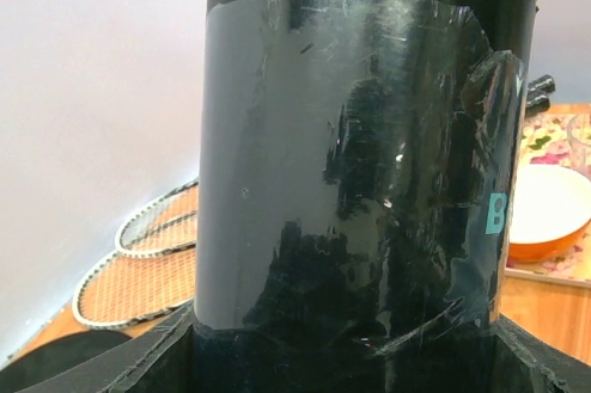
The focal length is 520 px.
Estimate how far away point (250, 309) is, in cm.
9.4
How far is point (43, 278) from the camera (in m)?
0.65
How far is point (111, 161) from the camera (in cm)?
71.8
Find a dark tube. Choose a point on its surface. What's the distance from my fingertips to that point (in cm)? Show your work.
Where the fingertips would meet: at (339, 310), depth ≈ 14.9 cm
Dark tube: at (367, 55), depth ≈ 8.4 cm
Ahead = object depth - fingertip depth = 8.4 - 14.9 = -6.5 cm
Right of the fingertips ≈ 0.5 cm
Down from the fingertips ≈ -4.9 cm
Distance = √(ahead² + right² + down²) = √((-6.5)² + 0.5² + (-4.9)²) = 8.2 cm
